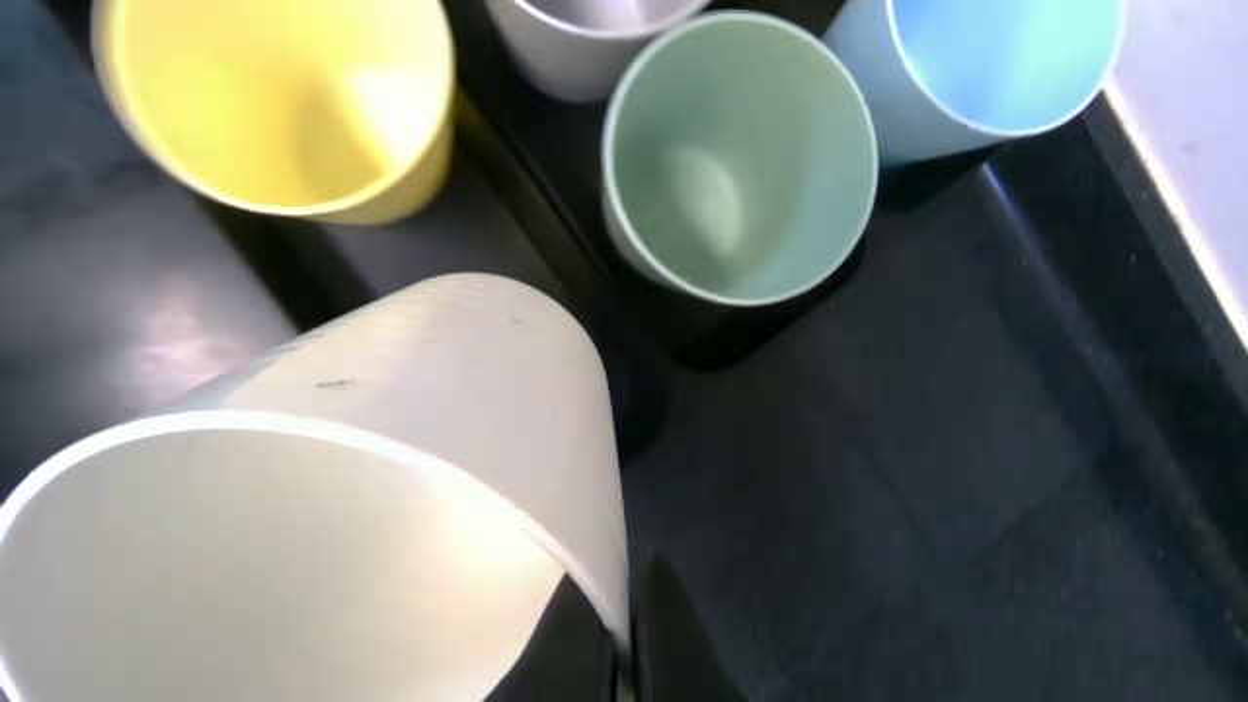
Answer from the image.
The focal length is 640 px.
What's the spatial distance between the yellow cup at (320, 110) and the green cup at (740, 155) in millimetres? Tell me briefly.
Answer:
Roughly 150 mm in a straight line.
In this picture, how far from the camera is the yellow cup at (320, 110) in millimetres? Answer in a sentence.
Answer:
It's about 225 mm away.
